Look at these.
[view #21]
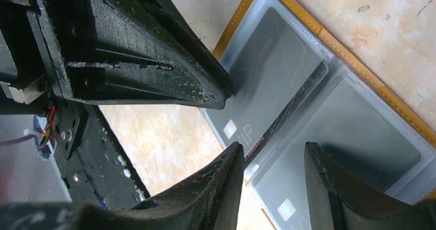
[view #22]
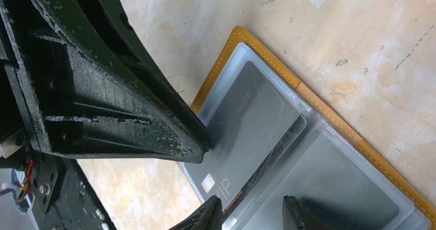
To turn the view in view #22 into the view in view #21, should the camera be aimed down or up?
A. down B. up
A
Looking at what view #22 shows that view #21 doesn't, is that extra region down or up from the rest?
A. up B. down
A
